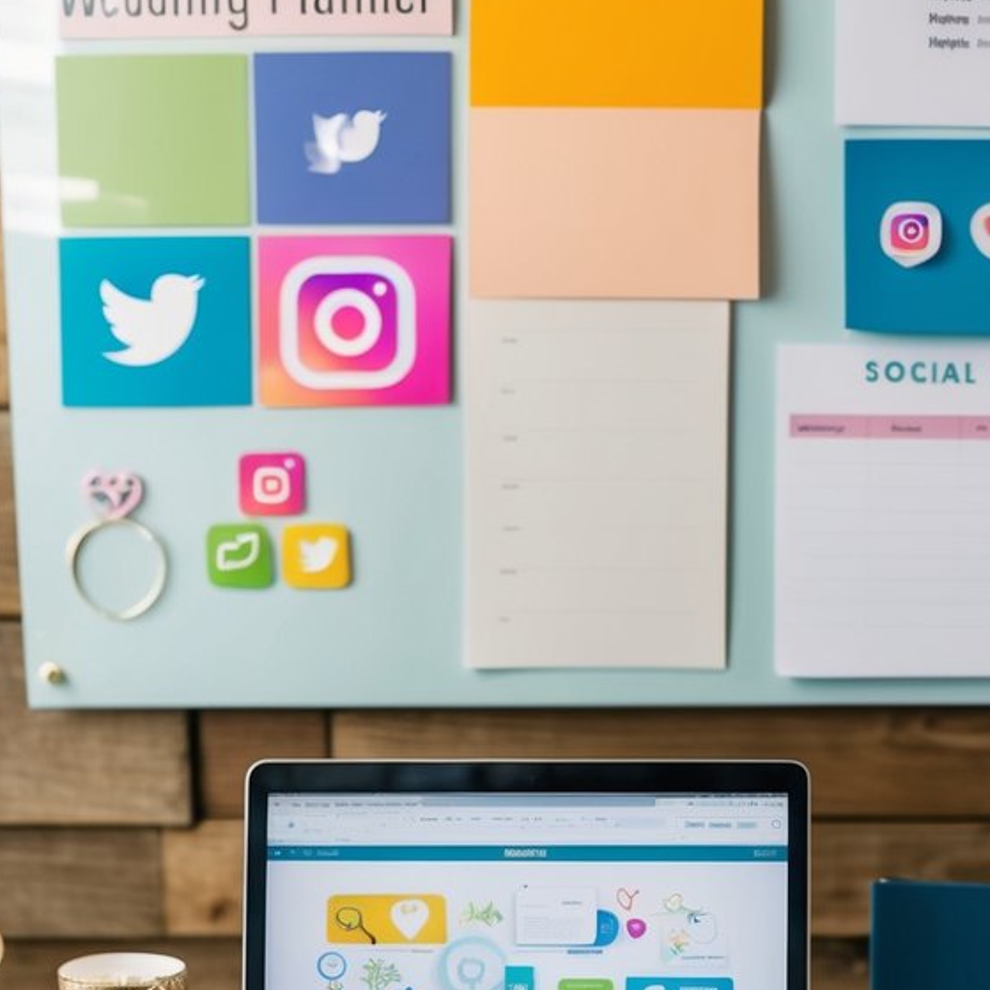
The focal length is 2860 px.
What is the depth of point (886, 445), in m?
1.796
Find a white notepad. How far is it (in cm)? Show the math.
Location: (597, 484)
Edge pixels: (594, 666), (597, 300)
Size in the image = √((597 - 594)² + (666 - 300)²) = 366 px
True size ≈ 23.0 cm
Distance from the camera = focal length · true size / size in the image = 2860 · 23.0 / 366 = 179.7 cm
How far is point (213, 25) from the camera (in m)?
1.762
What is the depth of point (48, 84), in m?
1.769
